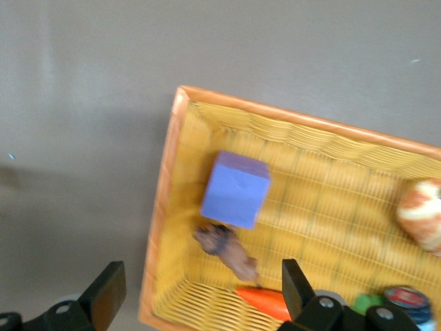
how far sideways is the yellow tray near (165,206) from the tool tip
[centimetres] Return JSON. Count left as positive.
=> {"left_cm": 4.9}
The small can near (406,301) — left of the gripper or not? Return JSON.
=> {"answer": false}
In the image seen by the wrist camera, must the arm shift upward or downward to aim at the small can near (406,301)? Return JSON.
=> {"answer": "down"}
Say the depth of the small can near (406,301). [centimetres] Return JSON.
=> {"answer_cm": 31.2}
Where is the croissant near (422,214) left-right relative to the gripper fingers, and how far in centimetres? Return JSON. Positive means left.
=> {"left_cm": -22.6}
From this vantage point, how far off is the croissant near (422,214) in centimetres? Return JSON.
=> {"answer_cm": 28.1}
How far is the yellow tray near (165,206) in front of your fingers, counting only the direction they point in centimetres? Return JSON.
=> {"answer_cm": 12.7}
